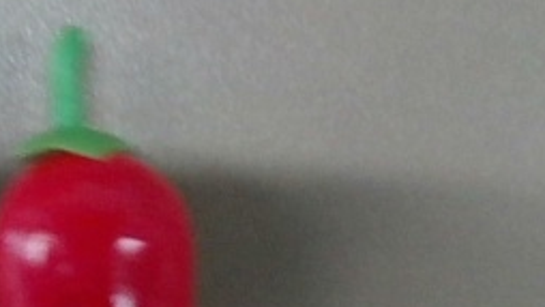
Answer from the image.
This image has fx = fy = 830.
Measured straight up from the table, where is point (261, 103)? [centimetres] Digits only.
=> 0.0
